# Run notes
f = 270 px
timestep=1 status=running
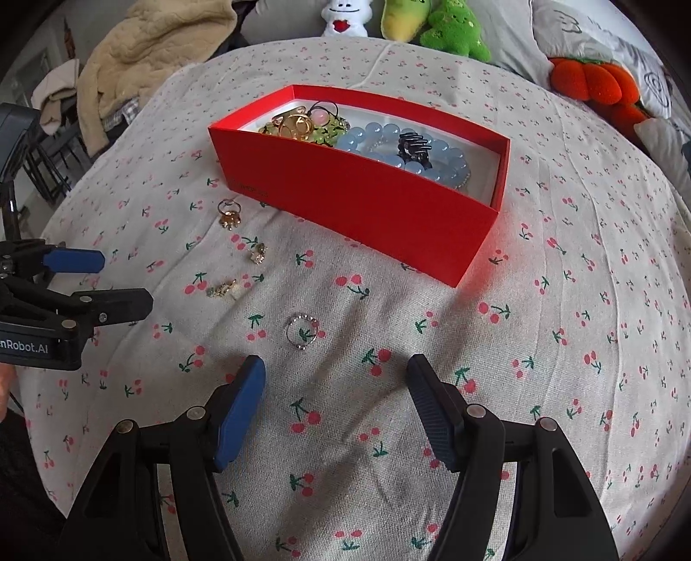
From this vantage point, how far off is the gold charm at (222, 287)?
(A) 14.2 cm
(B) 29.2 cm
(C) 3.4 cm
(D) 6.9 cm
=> A
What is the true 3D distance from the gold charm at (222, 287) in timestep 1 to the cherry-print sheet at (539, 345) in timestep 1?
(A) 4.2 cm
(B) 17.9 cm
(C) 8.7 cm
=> B
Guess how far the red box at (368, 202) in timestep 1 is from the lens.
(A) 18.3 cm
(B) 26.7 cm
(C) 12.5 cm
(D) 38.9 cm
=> C
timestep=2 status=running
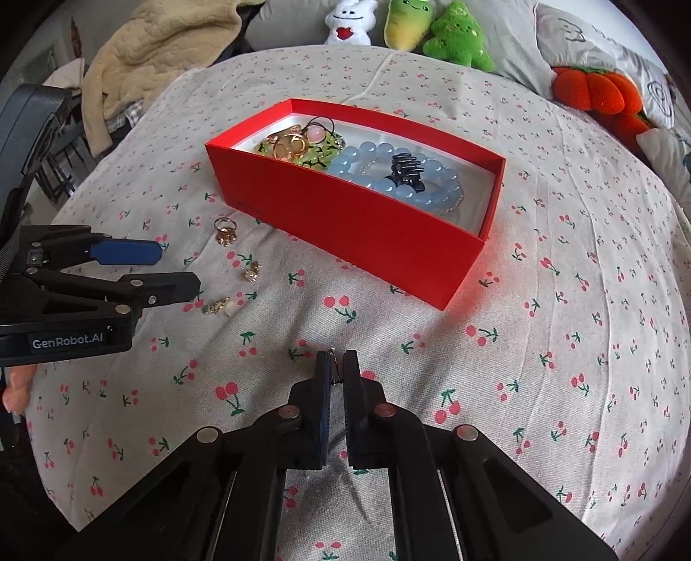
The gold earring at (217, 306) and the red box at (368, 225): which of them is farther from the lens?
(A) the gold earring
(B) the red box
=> A
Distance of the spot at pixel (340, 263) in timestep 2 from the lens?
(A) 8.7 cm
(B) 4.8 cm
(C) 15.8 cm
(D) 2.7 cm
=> C
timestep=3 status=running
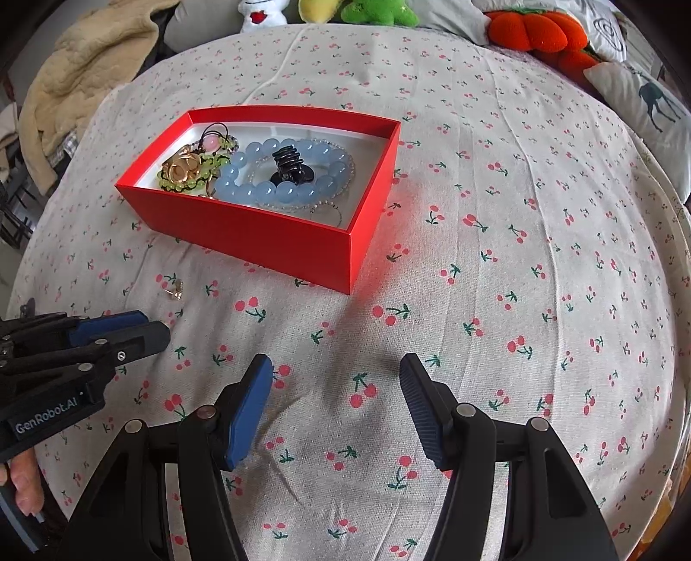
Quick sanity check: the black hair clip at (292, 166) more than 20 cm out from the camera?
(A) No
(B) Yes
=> A
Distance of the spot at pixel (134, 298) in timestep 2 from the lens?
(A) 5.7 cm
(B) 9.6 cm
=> B
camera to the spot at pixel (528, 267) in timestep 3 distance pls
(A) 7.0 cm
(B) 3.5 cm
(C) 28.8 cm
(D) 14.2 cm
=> D
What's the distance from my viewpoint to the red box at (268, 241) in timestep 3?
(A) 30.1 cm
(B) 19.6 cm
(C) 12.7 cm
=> C
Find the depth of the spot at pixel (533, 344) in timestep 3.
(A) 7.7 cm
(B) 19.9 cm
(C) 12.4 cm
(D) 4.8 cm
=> C
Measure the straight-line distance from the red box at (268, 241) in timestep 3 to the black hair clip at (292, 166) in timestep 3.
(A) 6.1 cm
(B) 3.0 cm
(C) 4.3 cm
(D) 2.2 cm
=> C
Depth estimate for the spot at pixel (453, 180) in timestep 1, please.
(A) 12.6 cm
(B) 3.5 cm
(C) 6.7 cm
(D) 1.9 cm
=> A
